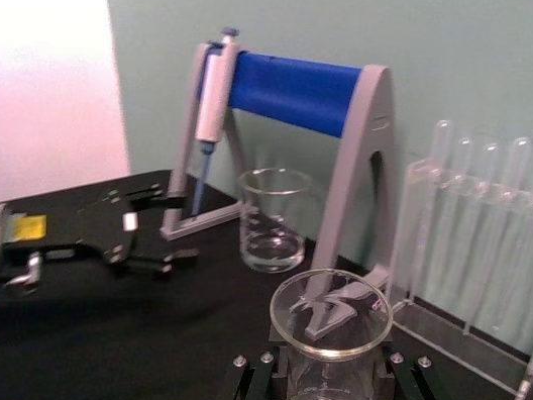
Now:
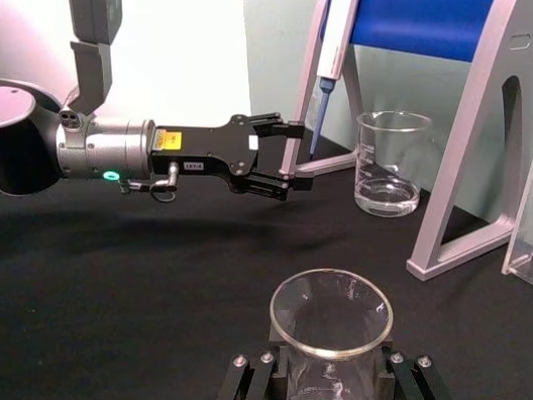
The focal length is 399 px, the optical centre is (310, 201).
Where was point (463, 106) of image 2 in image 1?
[336, 179]
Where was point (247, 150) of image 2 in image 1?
[123, 231]
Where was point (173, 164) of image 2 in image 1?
[33, 255]
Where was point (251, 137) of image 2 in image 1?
[127, 216]
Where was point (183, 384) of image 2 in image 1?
out of view
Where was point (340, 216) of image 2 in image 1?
[228, 277]
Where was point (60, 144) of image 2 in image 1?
out of view
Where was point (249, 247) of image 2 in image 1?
[132, 326]
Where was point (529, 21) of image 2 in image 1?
[386, 106]
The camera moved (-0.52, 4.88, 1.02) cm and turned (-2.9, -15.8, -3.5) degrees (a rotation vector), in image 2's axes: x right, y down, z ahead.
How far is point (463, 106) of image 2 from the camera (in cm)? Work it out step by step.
Match in image 1: (336, 179)
Lens distortion: small
Corrected for the turn = (336, 179) rotated by (2.9, 15.8, 3.5) degrees = (454, 162)
Disparity in y = 162 - 106 = 56 px
Pixels from centre = 162 - 201 = -39 px
Depth = (focal length * move down - pixels from centre * move ahead) / disparity = (399 * 4.88 - (-39) * 1.02) / 56 = (1947.12 - (-39.78)) / 56 = 1986.9 / 56 = 35.5 cm
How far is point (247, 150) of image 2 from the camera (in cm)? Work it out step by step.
Match in image 1: (123, 231)
Lens distortion: small
Corrected for the turn = (123, 231) rotated by (2.9, 15.8, 3.5) degrees = (244, 202)
Disparity in y = 202 - 150 = 52 px
Pixels from centre = 202 - 201 = 1 px
Depth = (focal length * move down - pixels from centre * move ahead) / disparity = (399 * 4.88 - 1 * 1.02) / 52 = (1947.12 - 1.02) / 52 = 1946.1 / 52 = 37.4 cm
